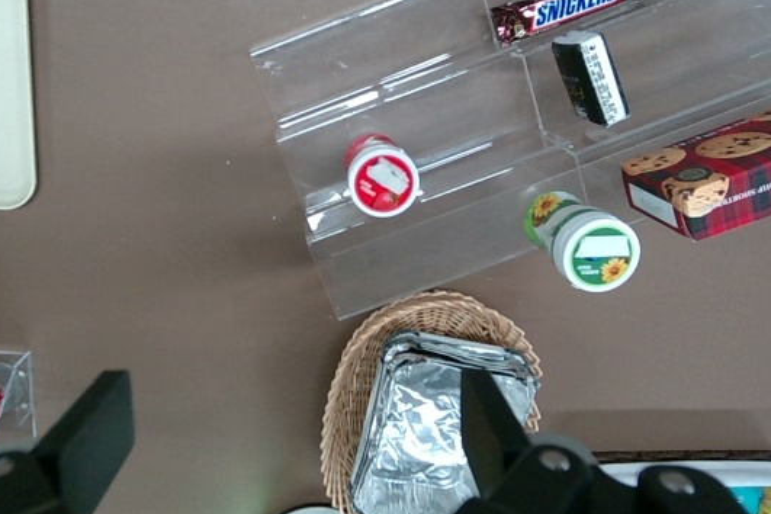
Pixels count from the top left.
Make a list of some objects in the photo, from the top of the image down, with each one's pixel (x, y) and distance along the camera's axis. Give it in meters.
1. white red round container: [384, 180]; 0.407 m
2. white green round container: [594, 249]; 0.365 m

